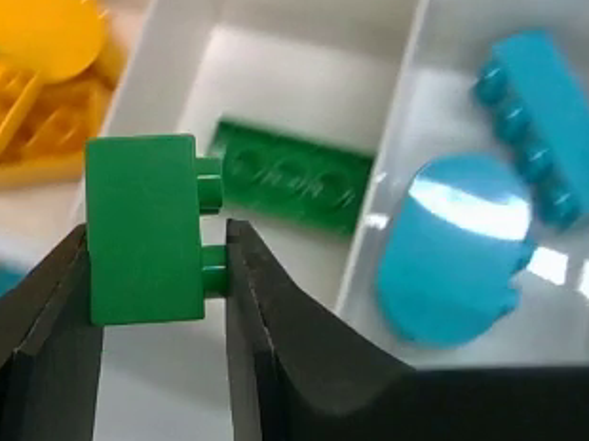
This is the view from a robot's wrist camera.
1. Would a robot that believes the cyan lego at (544, 118) is further left than the green lego at (152, 192) in this view be mistaken?
A. no B. yes
B. yes
2. First claim: the cyan lego at (544, 118) is nearer the camera than the green lego at (152, 192). Second claim: the green lego at (152, 192) is nearer the camera than the cyan lego at (544, 118). Which is false, the second claim or the first claim?
A. the second claim B. the first claim
B. the first claim
3. For a person facing the camera, which one is on their right, the cyan lego at (544, 118) or the green lego at (152, 192)?
A. the cyan lego B. the green lego
B. the green lego
4. Is the claim 'the cyan lego at (544, 118) is nearer the camera than the green lego at (152, 192)' false?
A. no B. yes
B. yes
